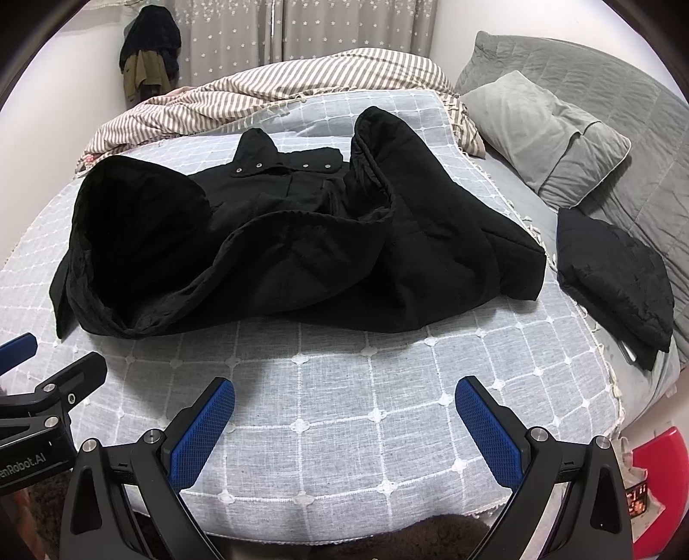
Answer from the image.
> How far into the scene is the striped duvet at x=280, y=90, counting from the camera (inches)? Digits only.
24.3
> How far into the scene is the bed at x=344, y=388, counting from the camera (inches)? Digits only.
8.1
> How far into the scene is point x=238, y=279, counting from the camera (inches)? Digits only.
6.9
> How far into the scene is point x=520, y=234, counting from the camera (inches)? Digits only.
10.1
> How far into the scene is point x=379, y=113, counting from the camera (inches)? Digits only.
8.8
